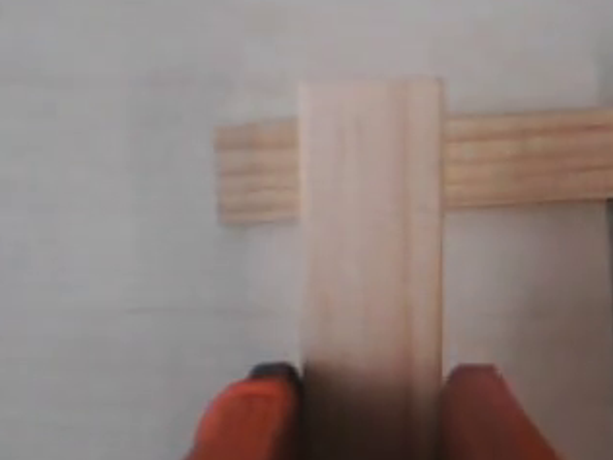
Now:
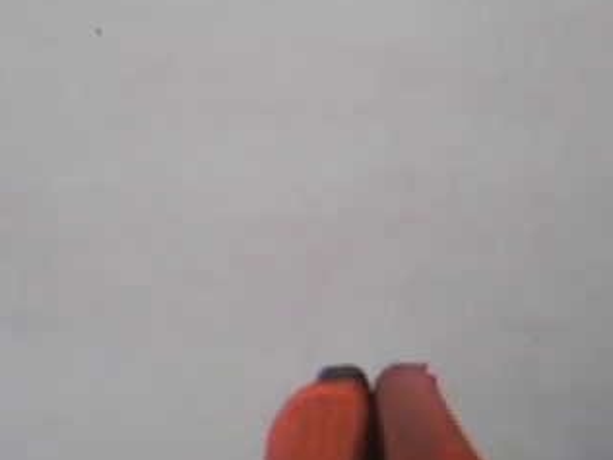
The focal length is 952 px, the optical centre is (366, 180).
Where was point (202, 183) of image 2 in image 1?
out of view
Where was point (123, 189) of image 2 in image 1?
out of view
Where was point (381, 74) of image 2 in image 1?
out of view
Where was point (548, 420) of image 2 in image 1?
out of view
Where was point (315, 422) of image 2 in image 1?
on the gripper
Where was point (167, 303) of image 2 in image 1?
out of view
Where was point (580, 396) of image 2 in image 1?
out of view
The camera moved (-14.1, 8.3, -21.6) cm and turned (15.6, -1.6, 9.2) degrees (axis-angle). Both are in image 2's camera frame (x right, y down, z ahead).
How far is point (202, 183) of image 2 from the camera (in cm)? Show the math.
In image 1: out of view, so can't triangulate
Depth by eye ≈ 33.6 cm
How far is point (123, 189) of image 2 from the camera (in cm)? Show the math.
In image 1: out of view, so can't triangulate
Depth by eye ≈ 32.9 cm
